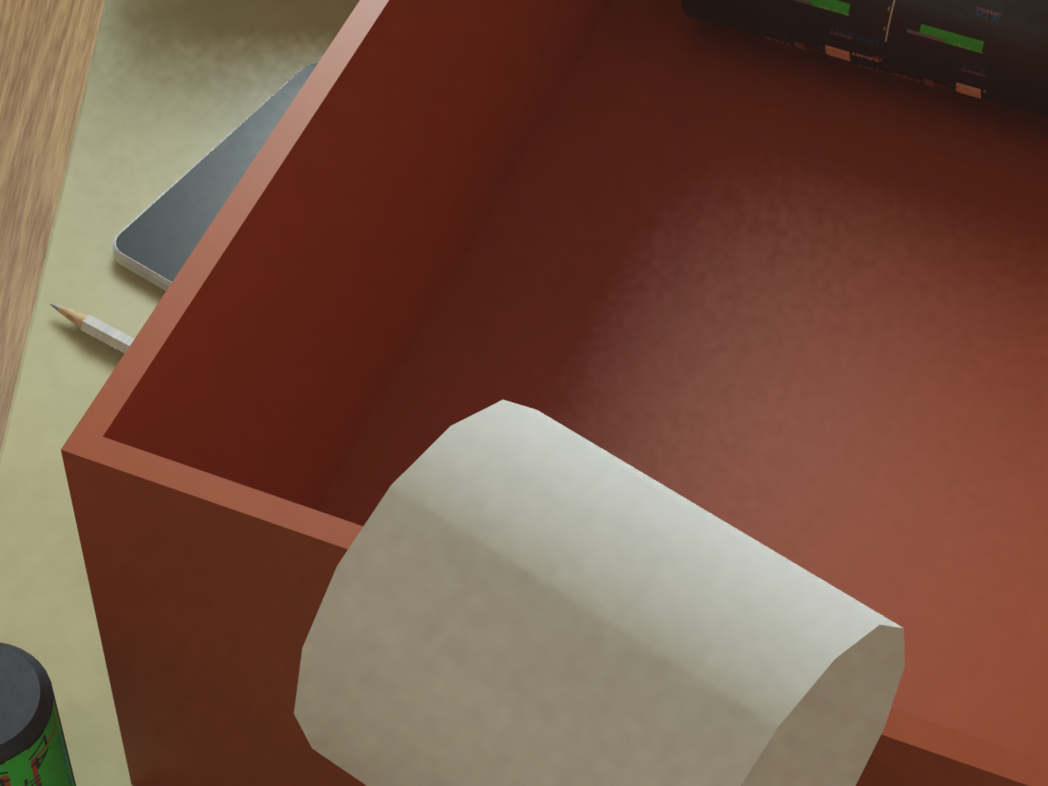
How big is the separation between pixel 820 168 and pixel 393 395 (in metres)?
0.24

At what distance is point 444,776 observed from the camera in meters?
0.54

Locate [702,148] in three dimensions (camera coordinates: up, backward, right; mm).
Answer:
(118, -1333, 86)

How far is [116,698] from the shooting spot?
41.79 inches

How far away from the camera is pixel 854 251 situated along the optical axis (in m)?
1.29

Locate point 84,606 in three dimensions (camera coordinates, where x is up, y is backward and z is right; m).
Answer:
(-0.090, -1.167, -0.186)

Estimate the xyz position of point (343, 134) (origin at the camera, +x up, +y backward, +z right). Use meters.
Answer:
(0.101, -1.080, -0.071)

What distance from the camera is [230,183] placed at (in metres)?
1.31

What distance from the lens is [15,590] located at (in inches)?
46.15

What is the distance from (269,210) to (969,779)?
0.34 m

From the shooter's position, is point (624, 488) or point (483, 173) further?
point (483, 173)

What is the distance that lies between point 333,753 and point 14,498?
0.66 m

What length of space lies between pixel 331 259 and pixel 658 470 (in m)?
0.19

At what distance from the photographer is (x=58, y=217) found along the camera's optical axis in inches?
51.50

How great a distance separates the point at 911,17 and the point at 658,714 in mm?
833

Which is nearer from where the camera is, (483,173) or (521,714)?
(521,714)

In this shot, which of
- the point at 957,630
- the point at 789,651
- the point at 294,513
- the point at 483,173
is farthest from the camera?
the point at 483,173

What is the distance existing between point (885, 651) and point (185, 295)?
483mm

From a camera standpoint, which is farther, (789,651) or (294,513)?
(294,513)

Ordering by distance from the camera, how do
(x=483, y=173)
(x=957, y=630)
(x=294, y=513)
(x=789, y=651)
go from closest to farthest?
(x=789, y=651)
(x=294, y=513)
(x=957, y=630)
(x=483, y=173)

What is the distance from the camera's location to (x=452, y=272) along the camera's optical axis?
1.28 metres

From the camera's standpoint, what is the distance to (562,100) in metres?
1.35

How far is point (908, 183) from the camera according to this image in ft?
4.32
